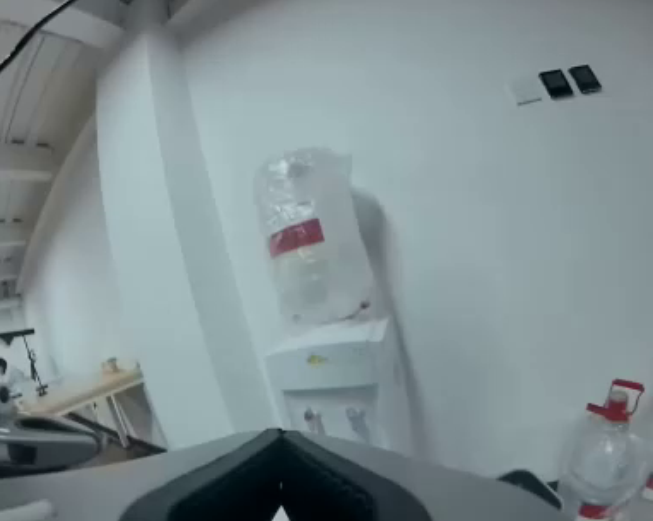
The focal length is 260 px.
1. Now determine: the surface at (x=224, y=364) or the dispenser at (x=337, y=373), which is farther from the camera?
The surface at (x=224, y=364).
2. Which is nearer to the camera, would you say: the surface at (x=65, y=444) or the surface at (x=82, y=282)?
The surface at (x=65, y=444).
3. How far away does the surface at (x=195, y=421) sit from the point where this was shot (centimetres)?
82.8 centimetres.
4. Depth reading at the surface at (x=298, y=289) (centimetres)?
62.1 centimetres.
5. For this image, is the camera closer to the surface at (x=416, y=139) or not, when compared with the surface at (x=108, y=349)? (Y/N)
Y.
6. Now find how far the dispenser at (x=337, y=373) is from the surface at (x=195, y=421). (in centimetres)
73.7 centimetres.
